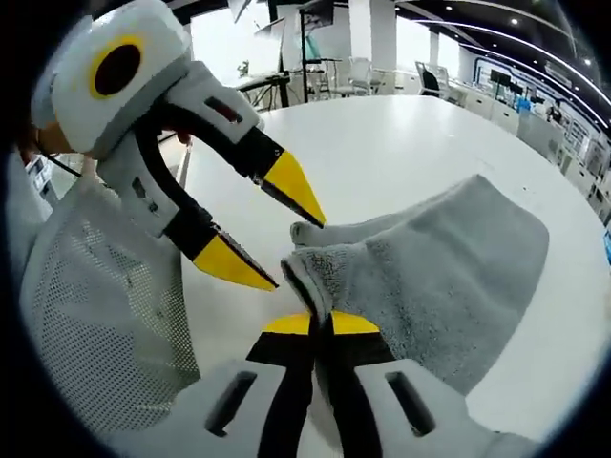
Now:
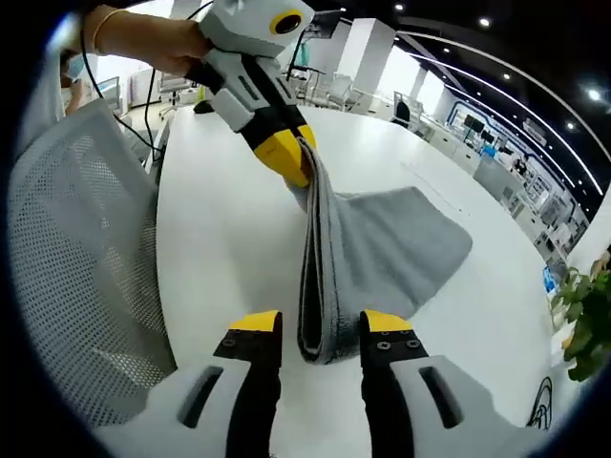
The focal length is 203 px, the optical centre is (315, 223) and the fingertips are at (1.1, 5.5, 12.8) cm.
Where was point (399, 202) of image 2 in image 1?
[466, 204]
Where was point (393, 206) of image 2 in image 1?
[459, 210]
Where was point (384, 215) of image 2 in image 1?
[455, 230]
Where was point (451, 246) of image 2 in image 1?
[529, 247]
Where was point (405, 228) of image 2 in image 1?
[478, 238]
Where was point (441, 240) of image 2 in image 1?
[519, 242]
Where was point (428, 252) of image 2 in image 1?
[508, 264]
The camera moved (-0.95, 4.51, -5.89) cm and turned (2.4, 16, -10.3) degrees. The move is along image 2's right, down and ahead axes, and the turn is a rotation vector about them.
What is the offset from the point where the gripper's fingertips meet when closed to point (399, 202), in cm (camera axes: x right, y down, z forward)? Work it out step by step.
Same point in image 1: (466, 204)
Lens distortion: too large to triangulate
Depth by eye: about 29.8 cm
Right of the camera: about 13.2 cm
Down from the camera: about -3.2 cm
From the fingertips = (right, down, depth) - fingertips = (13.2, -3.2, 29.8) - (1.1, 5.5, 12.8) = (12.1, -8.7, 17.0) cm
Between the fingers? no
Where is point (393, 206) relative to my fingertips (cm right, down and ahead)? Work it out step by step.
Same point in image 1: (459, 210)
Lens distortion: too large to triangulate
Depth by eye: about 28.6 cm
Right of the camera: about 11.7 cm
Down from the camera: about -2.5 cm
From the fingertips = (right, down, depth) - fingertips = (11.7, -2.5, 28.6) - (1.1, 5.5, 12.8) = (10.6, -8.0, 15.8) cm
Between the fingers? no
